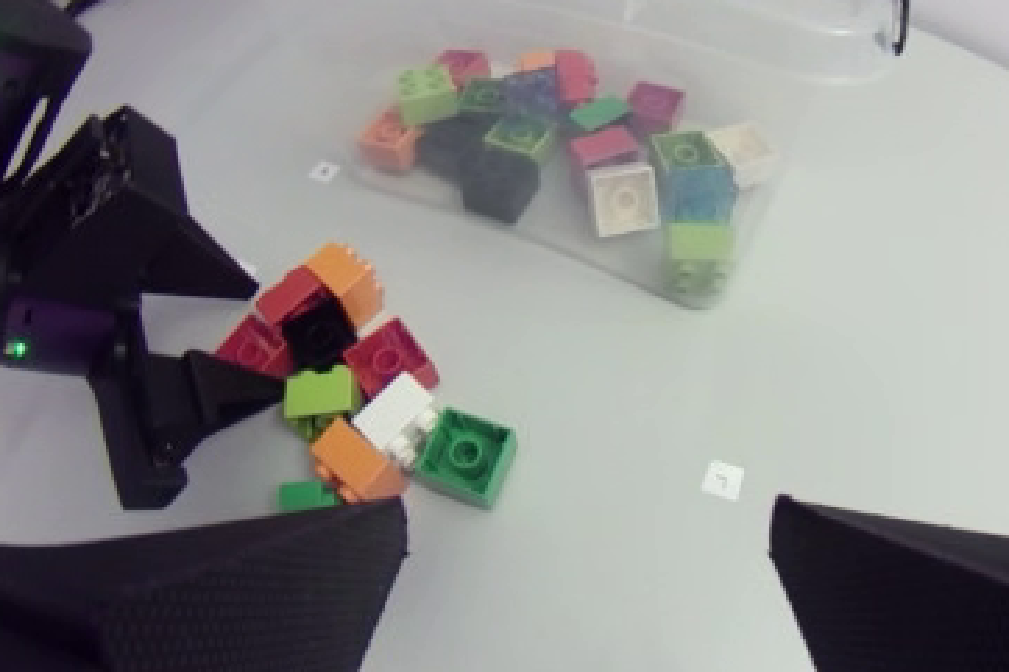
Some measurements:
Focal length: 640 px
Tell me how wide the green brick @ column 464, row 464 is. Answer in mm. -> 35 mm.
From where this photo was taken, how far away is the green brick @ column 464, row 464, in mm? -> 246 mm.
